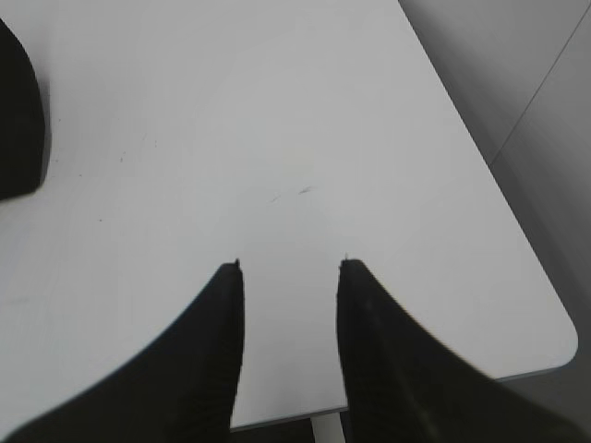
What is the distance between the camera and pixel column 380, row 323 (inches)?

Somewhere near 3.4 inches.

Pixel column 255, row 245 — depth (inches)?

Approximately 14.0 inches.

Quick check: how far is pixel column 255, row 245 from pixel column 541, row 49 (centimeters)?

Somewhere around 31.0 centimeters.

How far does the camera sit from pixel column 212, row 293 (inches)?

3.9 inches.

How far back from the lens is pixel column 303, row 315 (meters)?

Somewhere near 0.326 meters.

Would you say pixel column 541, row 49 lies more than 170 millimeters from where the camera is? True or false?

true

